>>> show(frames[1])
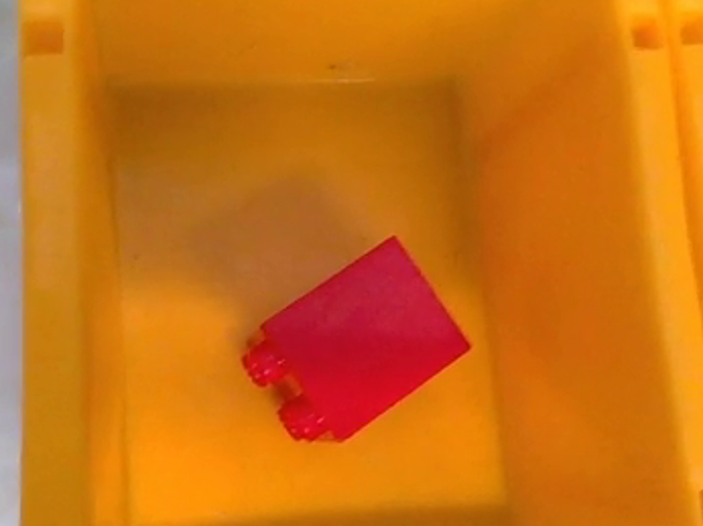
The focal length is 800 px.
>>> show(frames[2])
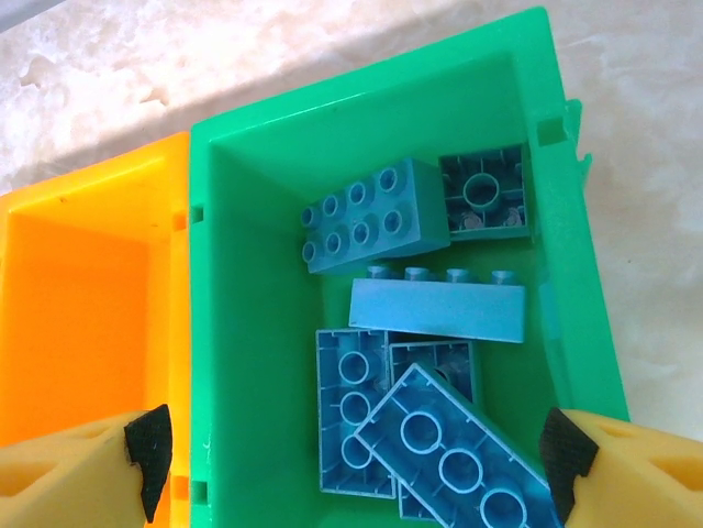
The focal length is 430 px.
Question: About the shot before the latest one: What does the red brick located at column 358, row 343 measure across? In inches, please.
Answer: 1.7 inches

